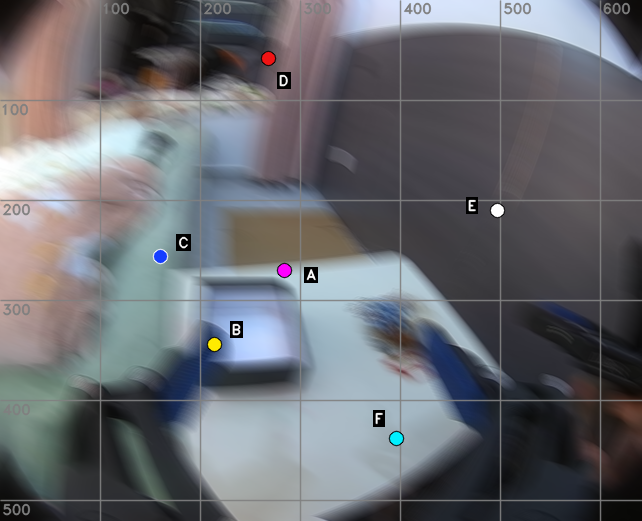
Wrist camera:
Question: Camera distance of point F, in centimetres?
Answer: approximately 21.4 centimetres

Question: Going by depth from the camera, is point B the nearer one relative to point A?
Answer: yes

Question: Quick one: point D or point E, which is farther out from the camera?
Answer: point D

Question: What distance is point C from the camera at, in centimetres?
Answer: approximately 36.5 centimetres

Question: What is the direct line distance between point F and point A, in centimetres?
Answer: approximately 29.9 centimetres

